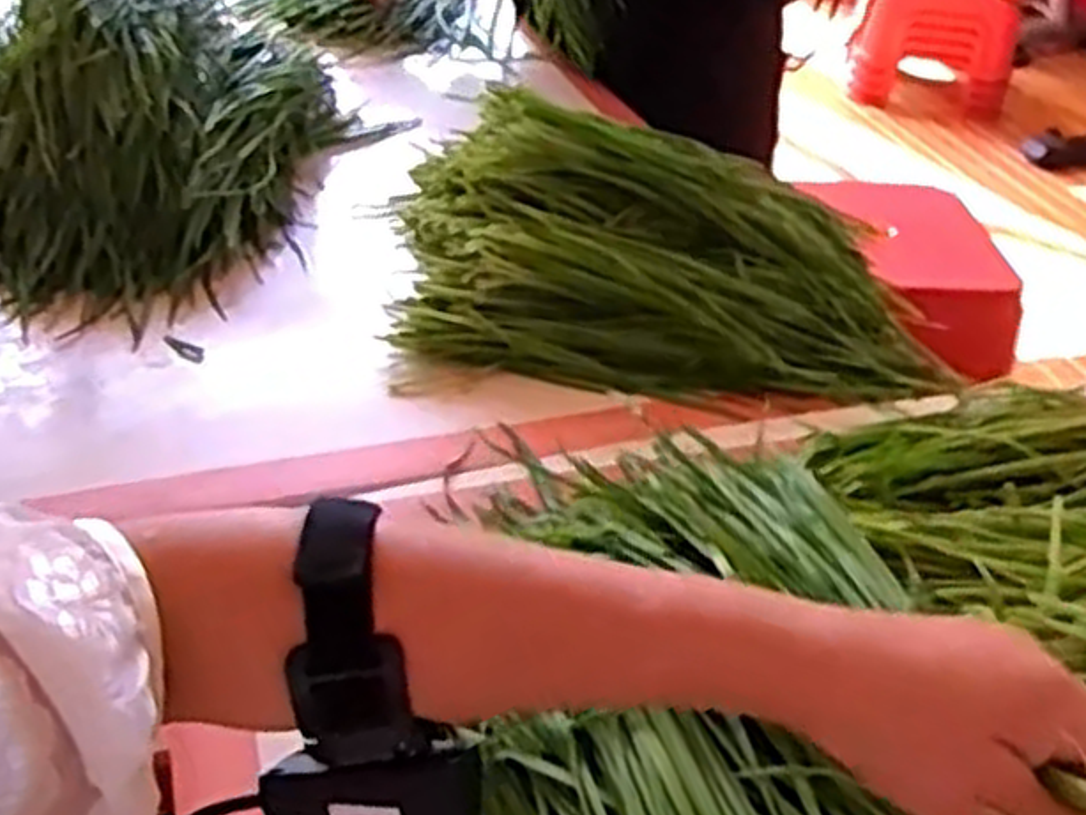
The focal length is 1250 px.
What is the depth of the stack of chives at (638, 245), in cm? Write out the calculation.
Endpoints: (396, 301), (955, 387)
Real size ≈ 36.3 cm
Size in the image = sqrt((955 - 396)^2 + (387 - 301)^2) = 566 px
Depth = focal length * real size / size in the image = 1250 * 36.3 / 566 = 80.2 cm
